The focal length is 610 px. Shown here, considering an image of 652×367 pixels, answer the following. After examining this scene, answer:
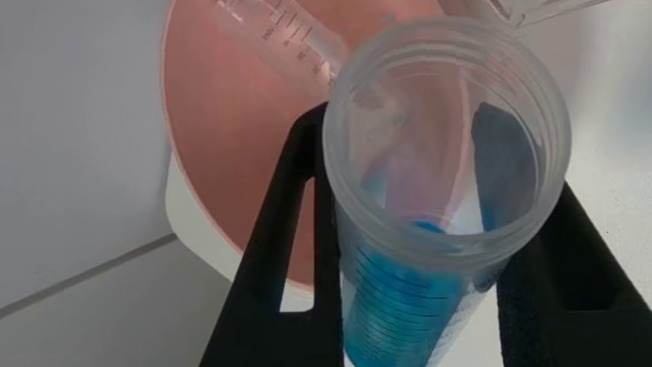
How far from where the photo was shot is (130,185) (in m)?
0.392

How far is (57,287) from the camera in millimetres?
391

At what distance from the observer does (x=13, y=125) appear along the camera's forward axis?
303 mm

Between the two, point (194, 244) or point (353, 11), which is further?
point (194, 244)

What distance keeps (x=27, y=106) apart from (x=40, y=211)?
2.69 inches

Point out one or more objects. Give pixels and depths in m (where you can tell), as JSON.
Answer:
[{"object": "pink bowl", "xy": [224, 121], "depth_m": 0.292}, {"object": "empty clear tube", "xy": [275, 25]}]

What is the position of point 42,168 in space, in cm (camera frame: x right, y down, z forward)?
(-14.9, -0.8, 33.0)

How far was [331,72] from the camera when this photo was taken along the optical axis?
0.828ft

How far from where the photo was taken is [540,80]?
8.9cm

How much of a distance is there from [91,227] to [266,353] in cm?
33.7

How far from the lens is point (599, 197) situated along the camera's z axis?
0.249m

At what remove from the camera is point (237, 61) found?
0.285m

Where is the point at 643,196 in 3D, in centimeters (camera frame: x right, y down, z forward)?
(12.8, 0.5, 23.8)

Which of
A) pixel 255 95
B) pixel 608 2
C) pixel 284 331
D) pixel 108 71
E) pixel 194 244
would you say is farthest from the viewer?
pixel 194 244

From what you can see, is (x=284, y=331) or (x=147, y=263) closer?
(x=284, y=331)

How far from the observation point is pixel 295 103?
0.302m

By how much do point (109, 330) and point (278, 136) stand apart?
0.257 meters

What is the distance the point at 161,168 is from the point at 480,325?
226 mm
